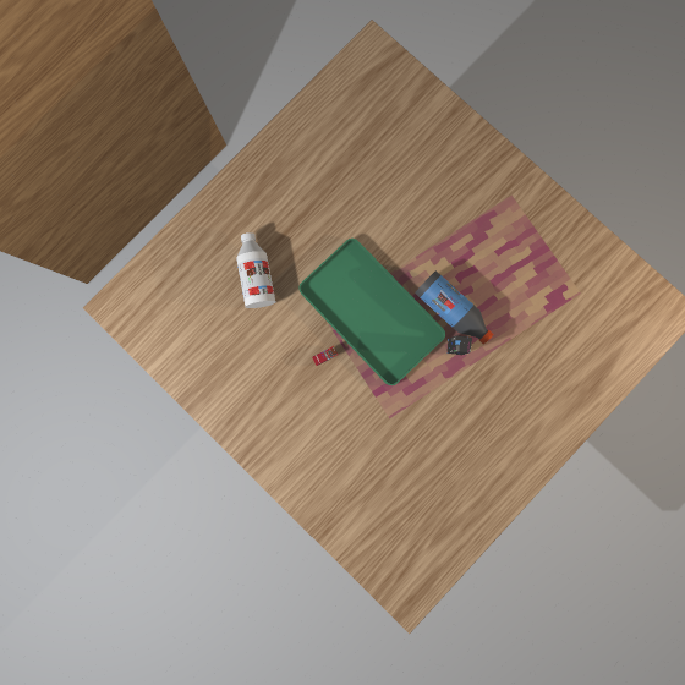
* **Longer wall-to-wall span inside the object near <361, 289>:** 290 mm
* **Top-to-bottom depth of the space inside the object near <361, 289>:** 17 mm
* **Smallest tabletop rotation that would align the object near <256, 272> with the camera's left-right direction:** 79 deg
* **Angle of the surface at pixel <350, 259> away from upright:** 90 deg
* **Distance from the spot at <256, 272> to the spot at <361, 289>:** 227 mm
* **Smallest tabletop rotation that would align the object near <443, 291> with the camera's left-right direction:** 43 deg
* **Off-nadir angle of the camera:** 5 deg
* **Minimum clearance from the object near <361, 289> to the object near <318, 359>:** 26 mm
